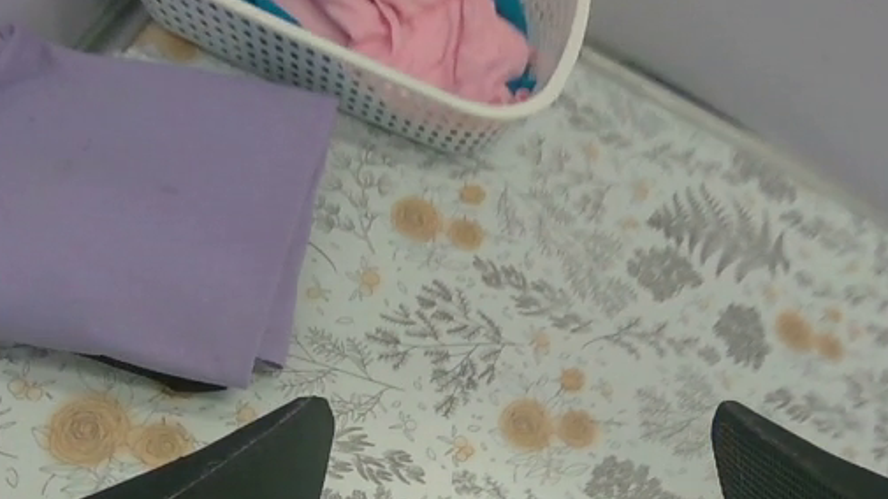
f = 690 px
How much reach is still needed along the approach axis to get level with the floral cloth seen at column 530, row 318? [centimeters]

27.3 cm.

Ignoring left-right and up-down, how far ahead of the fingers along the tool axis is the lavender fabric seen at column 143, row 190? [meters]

0.258 m.

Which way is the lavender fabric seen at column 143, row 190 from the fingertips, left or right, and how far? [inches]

Left 9.3 in.

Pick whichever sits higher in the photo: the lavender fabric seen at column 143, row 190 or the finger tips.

The lavender fabric seen at column 143, row 190.

